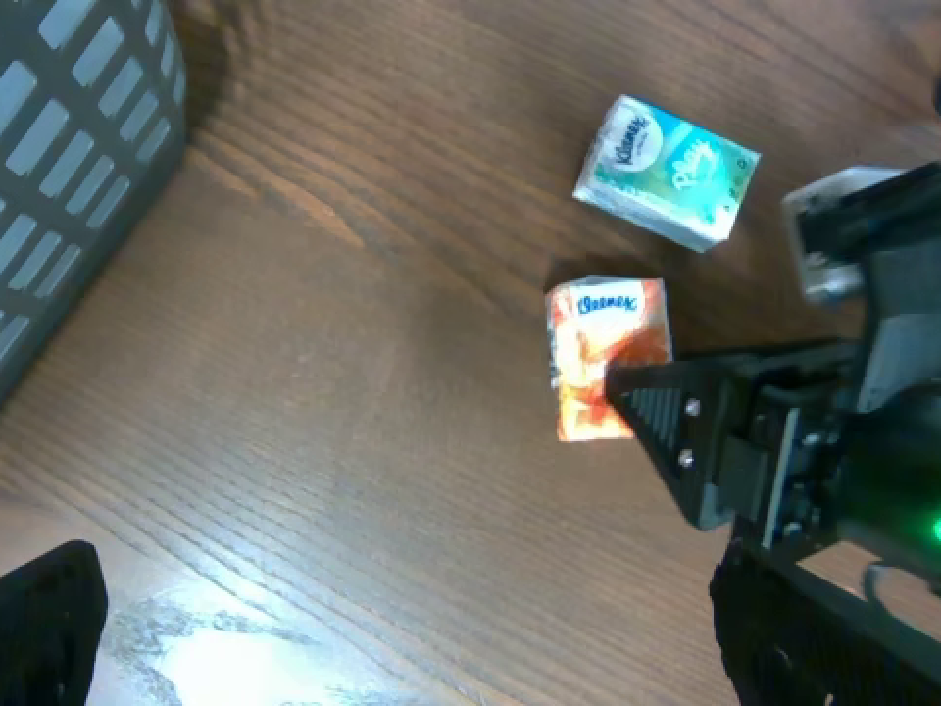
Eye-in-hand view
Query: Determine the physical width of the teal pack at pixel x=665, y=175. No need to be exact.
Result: Approximately 0.05 m
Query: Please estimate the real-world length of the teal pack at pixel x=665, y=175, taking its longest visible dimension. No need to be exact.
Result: Approximately 0.08 m
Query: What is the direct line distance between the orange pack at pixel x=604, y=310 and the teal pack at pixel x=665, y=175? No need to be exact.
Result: Approximately 0.07 m
